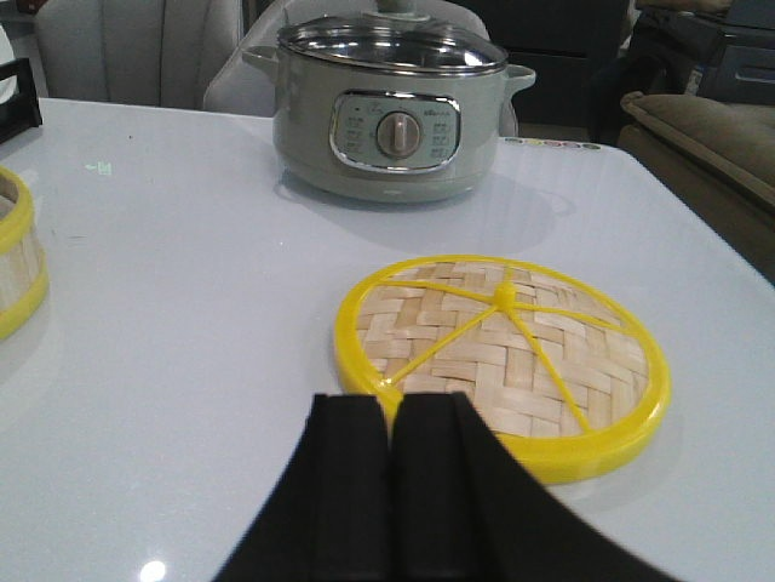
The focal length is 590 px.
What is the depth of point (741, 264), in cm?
57.4
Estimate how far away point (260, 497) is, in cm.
29.7
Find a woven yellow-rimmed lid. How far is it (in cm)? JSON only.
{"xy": [566, 376], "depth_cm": 35.4}
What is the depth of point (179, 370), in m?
0.373
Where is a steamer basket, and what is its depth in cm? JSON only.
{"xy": [22, 260], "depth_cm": 39.5}
